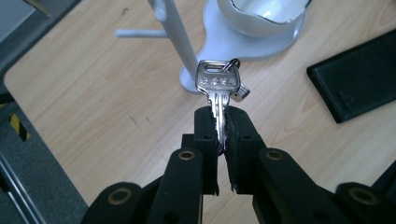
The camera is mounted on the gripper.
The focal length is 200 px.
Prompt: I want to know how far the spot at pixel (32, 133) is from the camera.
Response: 1087 mm

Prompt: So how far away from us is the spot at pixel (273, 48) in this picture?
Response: 319 mm

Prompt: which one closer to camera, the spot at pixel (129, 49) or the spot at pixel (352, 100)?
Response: the spot at pixel (352, 100)

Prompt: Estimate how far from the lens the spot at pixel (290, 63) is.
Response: 323 mm

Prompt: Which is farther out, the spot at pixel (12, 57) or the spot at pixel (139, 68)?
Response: the spot at pixel (12, 57)

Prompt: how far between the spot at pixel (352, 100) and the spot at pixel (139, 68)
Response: 339 mm

